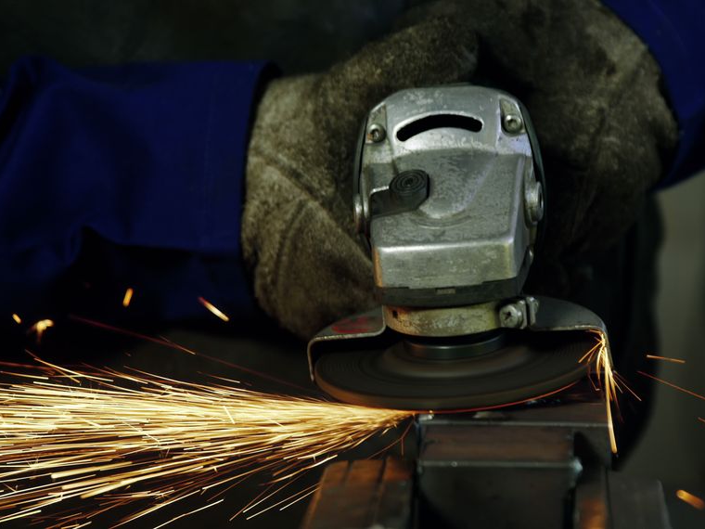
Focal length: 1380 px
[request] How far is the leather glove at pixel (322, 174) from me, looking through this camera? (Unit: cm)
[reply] 72.1 cm
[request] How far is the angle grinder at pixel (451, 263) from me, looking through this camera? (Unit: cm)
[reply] 56.2 cm
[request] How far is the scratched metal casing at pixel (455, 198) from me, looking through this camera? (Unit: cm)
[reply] 58.3 cm
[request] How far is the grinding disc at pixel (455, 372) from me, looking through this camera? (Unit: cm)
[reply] 58.8 cm
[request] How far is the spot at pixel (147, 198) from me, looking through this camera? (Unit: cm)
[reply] 73.8 cm
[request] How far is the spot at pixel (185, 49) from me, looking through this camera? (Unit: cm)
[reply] 84.7 cm
